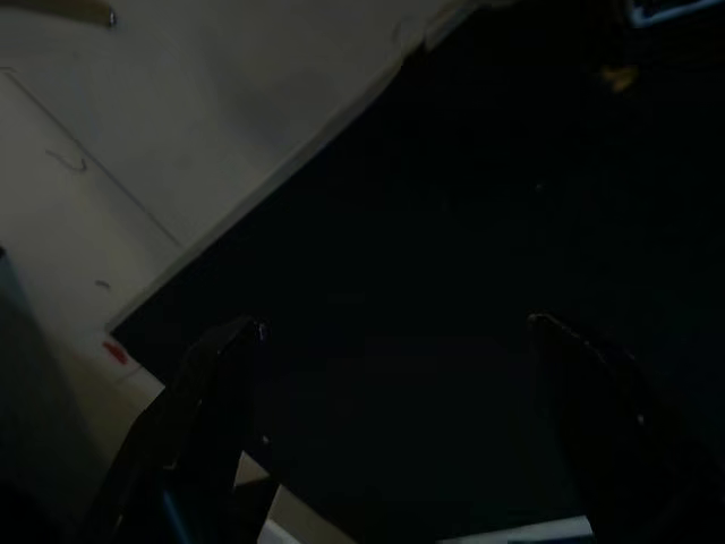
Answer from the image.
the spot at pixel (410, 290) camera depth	298 millimeters
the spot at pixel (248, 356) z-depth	93 millimeters
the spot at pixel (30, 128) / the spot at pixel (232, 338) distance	332 millimeters
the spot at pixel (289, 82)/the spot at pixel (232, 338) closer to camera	the spot at pixel (232, 338)
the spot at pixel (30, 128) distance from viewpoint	319 millimeters
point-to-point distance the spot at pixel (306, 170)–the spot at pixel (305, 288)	89 millimeters
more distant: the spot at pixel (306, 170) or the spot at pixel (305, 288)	the spot at pixel (305, 288)
